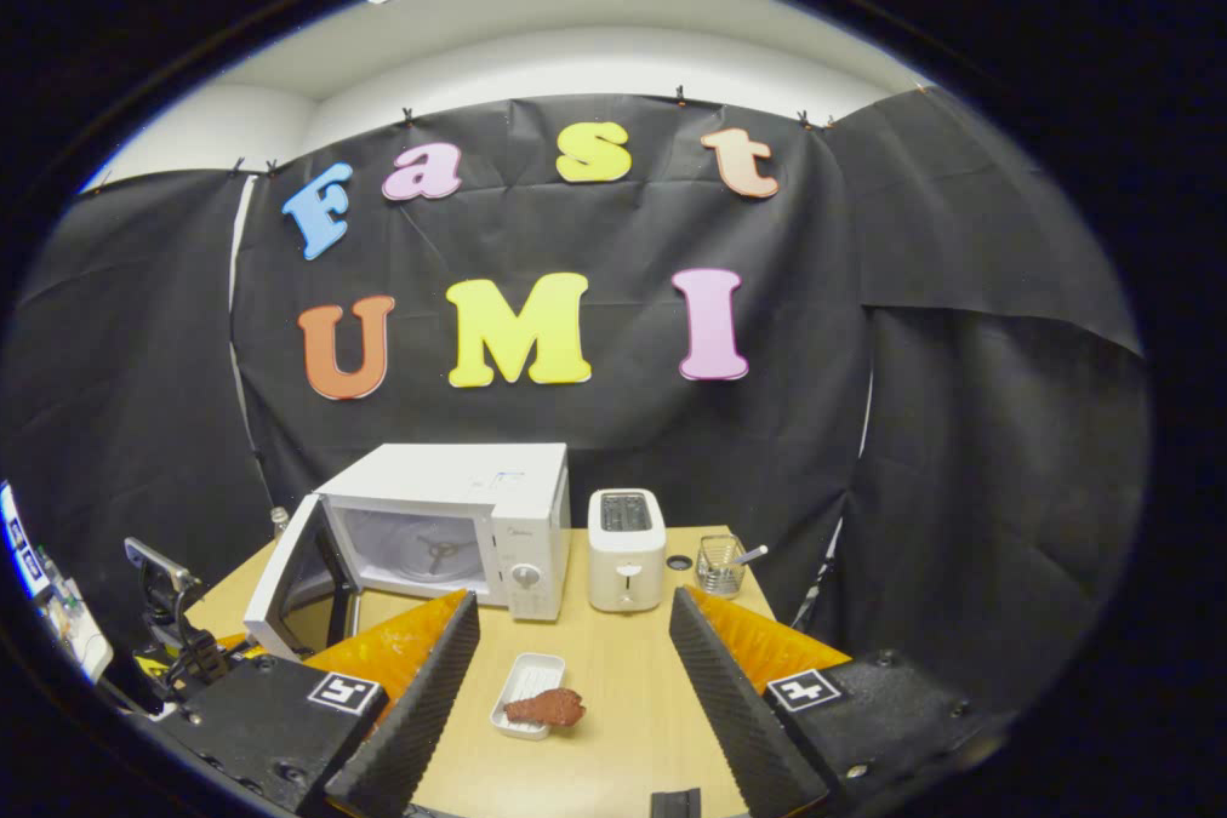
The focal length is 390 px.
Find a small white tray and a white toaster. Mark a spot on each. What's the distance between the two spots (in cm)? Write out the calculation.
Small white tray: pixel (536, 674), depth ≈ 47.3 cm
White toaster: pixel (628, 537), depth ≈ 59.3 cm
Offset in the image plane ≈ 25.7 cm
Depth offset = 59.3 - 47.3 = 12.0 cm
Distance = sqrt(offset in the image plane^2 + depth offset^2) = sqrt(25.7^2 + 12.0^2) = 28.4 cm
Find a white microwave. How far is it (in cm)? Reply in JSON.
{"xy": [444, 504], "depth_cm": 54.6}
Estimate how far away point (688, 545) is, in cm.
79.4
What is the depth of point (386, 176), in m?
0.763
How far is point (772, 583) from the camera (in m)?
1.041
